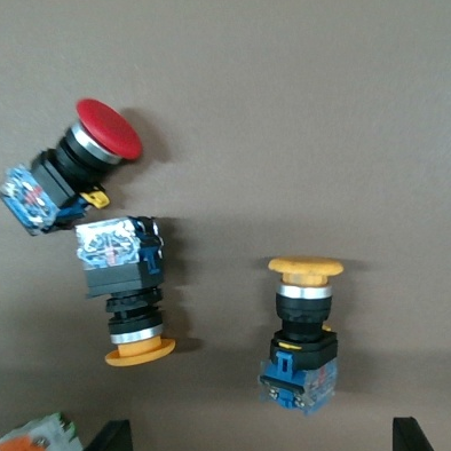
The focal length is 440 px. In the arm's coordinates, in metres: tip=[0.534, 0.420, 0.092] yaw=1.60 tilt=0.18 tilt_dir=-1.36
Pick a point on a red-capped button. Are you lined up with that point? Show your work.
Red-capped button: pixel (104, 124)
Where the gripper would land: (290, 367)
Gap right in the image: about -0.095 m
Gap up in the image: about 0.122 m
Image right, in the arm's axes = (cos(yaw), sin(yaw)) = (cos(1.60), sin(1.60)) = (-0.029, 1.000)
Image up, in the arm's axes = (-sin(yaw), cos(yaw)) = (-1.000, -0.029)
Move = gap right * image right + gap up * image up = -0.095 * (-0.029, 1.000) + 0.122 * (-1.000, -0.029) = (-0.119, -0.099) m
Target = tip + move = (0.534, 0.420) + (-0.119, -0.099) = (0.415, 0.321) m
Length of the move = sqrt((-0.119)^2 + (-0.099)^2) = 0.155 m
Lined up (within 0.02 m)? 0.155 >= 0.02, so no
